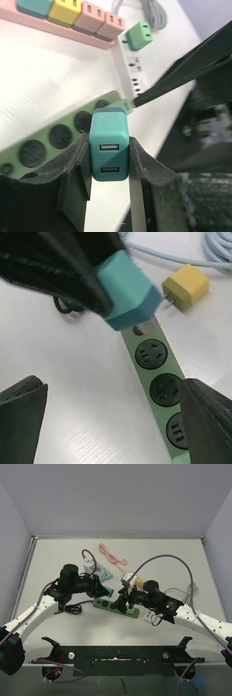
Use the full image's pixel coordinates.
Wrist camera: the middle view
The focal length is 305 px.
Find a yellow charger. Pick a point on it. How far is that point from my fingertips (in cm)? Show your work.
Where the fingertips would meet: at (112, 383), depth ≈ 14.9 cm
Yellow charger: at (185, 289), depth ≈ 36.5 cm
Ahead = object depth − fingertip depth = 36.5 − 14.9 = 21.6 cm
Right of the fingertips ≈ 8.4 cm
Down from the fingertips ≈ -8.5 cm
Straight-line distance = √(ahead² + right² + down²) = √(21.6² + 8.4² + (-8.5)²) = 24.7 cm
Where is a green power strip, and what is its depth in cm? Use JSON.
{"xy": [151, 369], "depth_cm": 33.3}
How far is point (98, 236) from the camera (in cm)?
19.1
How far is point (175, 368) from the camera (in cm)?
32.6
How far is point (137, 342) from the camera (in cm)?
35.1
